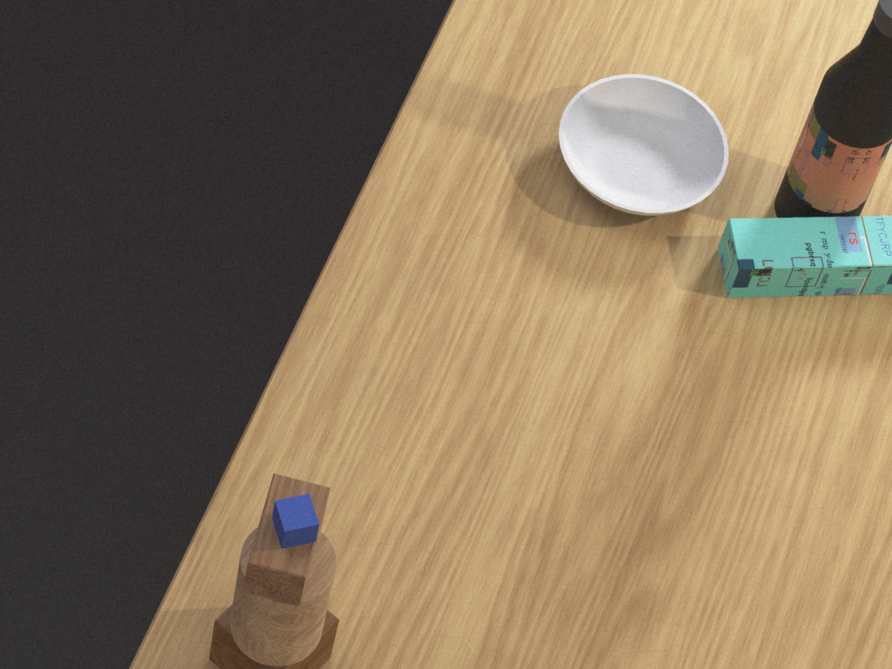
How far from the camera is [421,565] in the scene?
72.61 inches

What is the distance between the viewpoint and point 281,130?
10.446 feet

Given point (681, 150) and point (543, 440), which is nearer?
point (543, 440)

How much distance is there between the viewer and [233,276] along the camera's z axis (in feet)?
10.071

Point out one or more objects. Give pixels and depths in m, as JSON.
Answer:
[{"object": "cube", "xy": [295, 521], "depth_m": 1.628}]

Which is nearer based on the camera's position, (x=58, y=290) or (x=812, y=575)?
(x=812, y=575)

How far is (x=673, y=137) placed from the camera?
2.055 metres

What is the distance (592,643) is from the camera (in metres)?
1.830

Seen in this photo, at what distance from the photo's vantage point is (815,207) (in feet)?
6.541

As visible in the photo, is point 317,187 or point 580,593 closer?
point 580,593

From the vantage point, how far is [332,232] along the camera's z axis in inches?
122.77

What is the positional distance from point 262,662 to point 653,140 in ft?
1.753

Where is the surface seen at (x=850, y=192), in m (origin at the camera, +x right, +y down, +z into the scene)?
(0.278, -0.098, 1.976)

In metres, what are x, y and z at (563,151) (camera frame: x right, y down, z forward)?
(0.082, -0.128, 2.004)

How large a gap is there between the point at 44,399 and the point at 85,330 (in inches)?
3.76

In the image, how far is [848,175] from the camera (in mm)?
1957

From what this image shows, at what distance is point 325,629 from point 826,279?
46.5cm

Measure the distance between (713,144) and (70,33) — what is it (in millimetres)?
1345
